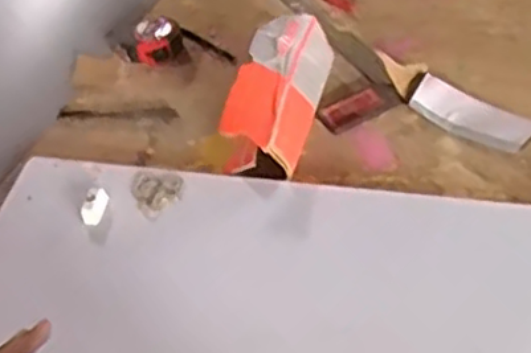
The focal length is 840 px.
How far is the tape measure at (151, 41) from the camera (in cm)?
108.2
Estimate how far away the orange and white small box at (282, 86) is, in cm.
95.3
